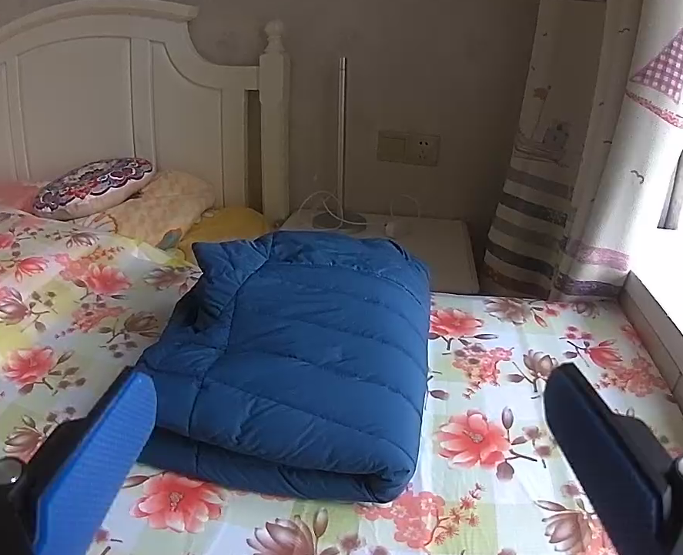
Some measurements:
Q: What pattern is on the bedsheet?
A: Large pink and red flowers
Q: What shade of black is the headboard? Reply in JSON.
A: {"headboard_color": "white", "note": "The headboard is white, not black."}
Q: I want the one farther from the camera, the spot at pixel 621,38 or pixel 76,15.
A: pixel 76,15
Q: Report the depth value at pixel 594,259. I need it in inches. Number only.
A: 24.4
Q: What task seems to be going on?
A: A gripper seems to be folding or handling a quilted item on a bed.
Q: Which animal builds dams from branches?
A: The beaver
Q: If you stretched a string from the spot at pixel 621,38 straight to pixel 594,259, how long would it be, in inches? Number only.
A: 12.6
